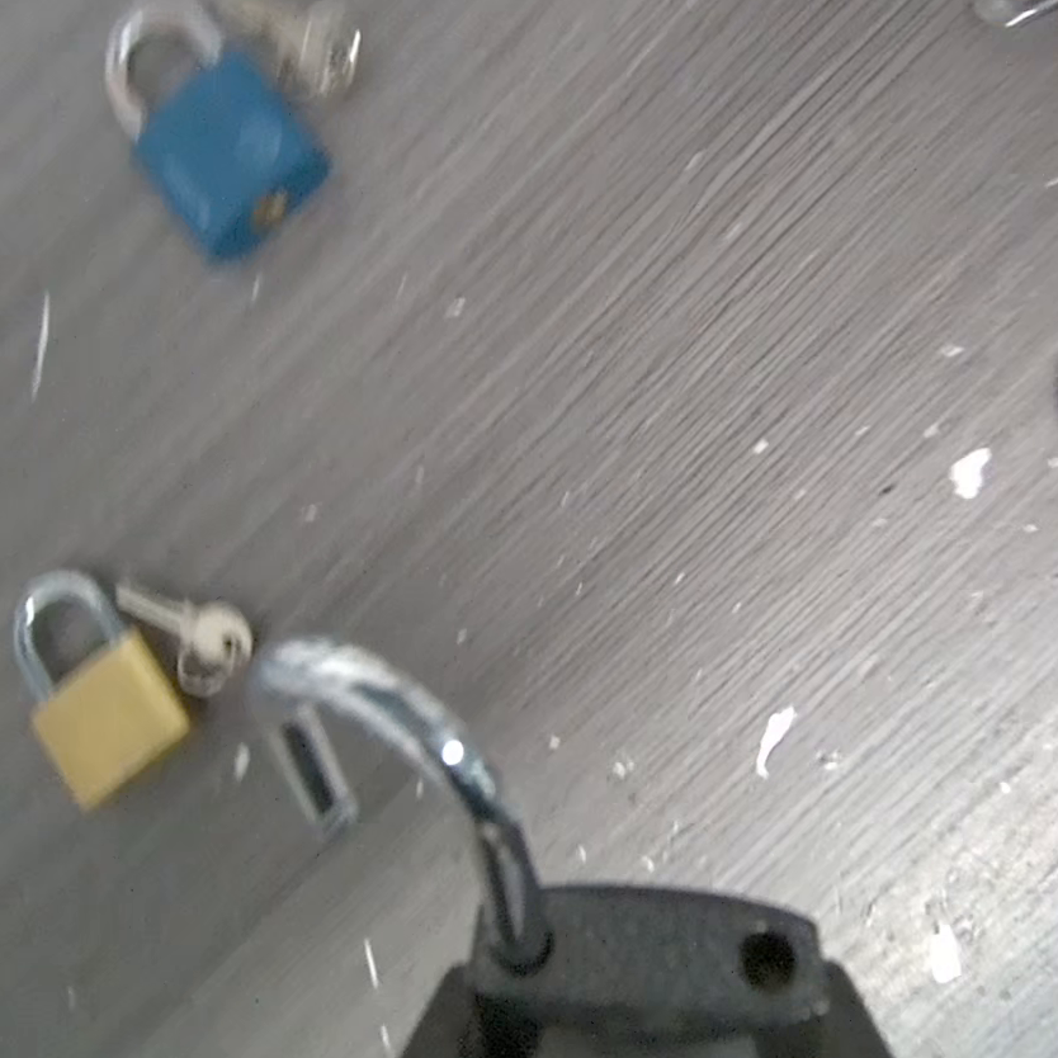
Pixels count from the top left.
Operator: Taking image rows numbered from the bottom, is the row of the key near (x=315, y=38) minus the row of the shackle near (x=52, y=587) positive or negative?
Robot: Positive
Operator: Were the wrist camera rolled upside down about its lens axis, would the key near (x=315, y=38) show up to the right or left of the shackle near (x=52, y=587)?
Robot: Left
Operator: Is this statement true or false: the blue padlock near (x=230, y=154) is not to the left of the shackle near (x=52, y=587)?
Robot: True
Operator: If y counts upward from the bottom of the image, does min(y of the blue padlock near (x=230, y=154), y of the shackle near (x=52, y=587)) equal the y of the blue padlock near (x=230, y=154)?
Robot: No
